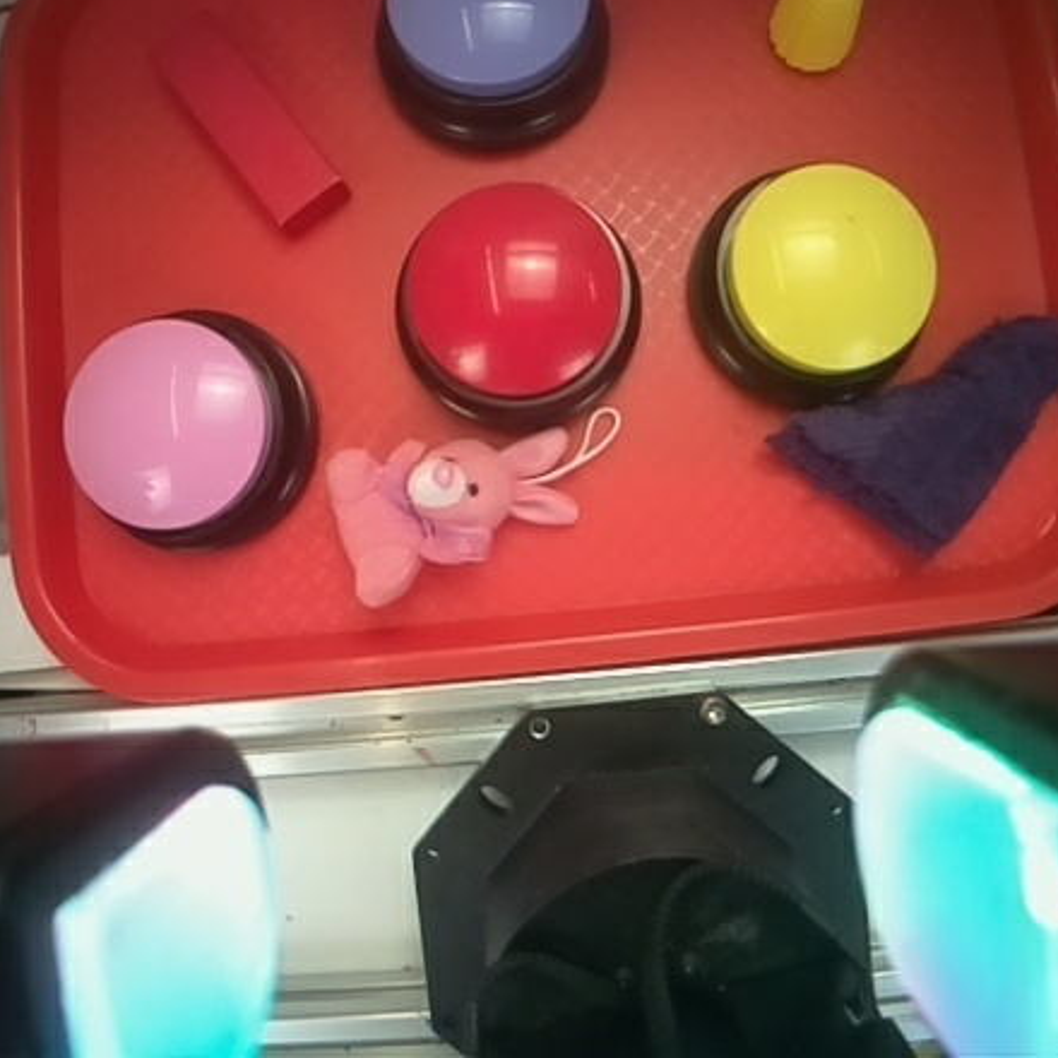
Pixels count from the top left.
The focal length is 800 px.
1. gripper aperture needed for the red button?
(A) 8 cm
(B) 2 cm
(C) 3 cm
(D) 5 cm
A
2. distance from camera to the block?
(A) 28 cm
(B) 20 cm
A
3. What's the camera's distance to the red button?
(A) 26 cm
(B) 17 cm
A
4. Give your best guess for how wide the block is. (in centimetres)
3 cm.
